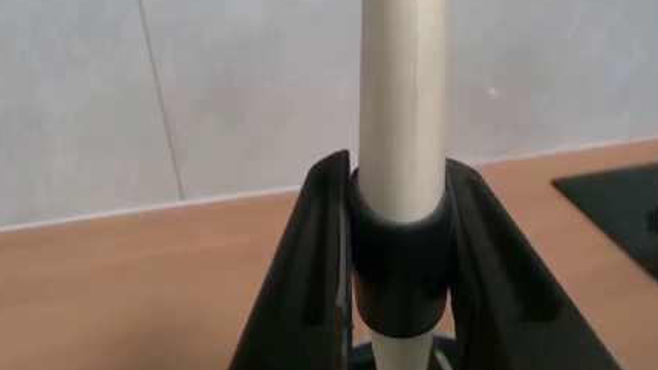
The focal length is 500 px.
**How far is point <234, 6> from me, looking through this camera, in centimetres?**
Around 57.2 cm.

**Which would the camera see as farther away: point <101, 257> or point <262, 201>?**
Probably point <262, 201>.

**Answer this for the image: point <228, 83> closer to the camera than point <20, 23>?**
no

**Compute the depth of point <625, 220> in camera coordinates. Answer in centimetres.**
65.7 cm from the camera.

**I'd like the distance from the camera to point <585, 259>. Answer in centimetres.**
60.0 cm.

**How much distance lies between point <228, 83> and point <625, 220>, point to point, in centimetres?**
Roughly 56.1 cm in a straight line.

